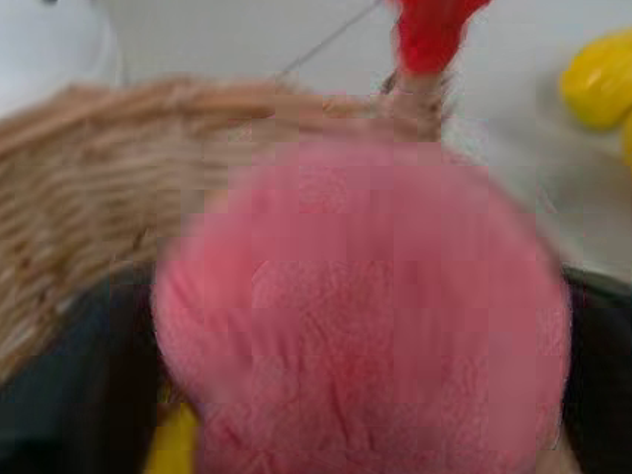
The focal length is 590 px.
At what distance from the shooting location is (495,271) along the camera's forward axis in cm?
7.2

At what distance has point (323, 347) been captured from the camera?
6.7 cm

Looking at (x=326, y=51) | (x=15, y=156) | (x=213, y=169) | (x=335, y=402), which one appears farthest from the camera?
(x=326, y=51)

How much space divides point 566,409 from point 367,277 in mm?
38

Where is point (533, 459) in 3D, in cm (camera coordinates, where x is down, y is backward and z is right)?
(2.7, -7.1, 2.6)

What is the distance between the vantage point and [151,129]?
0.173 meters

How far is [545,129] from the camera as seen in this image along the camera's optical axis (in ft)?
1.034

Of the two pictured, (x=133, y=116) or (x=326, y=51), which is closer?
(x=133, y=116)

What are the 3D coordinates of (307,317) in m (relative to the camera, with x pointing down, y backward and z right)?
(0.009, -0.068, -0.001)

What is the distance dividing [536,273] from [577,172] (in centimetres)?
24.7

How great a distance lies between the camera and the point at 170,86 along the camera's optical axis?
16.3 cm

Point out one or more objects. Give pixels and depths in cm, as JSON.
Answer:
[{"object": "lemon", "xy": [620, 76], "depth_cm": 29.5}, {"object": "pink peach", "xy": [366, 354], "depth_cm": 6.7}]

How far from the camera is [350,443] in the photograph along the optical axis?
6.7cm

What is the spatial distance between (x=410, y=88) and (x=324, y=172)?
7.5 cm

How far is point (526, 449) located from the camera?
2.76 inches

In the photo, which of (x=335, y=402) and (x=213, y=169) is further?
(x=213, y=169)

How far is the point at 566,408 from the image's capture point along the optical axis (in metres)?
0.084

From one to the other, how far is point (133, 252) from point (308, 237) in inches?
5.88
